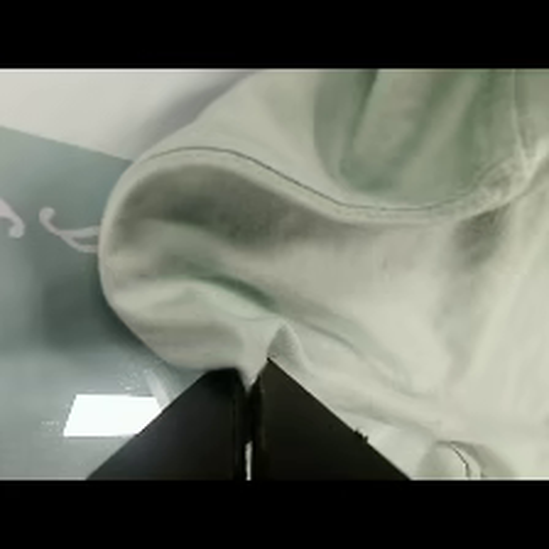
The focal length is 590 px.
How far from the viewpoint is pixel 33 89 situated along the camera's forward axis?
0.124 meters
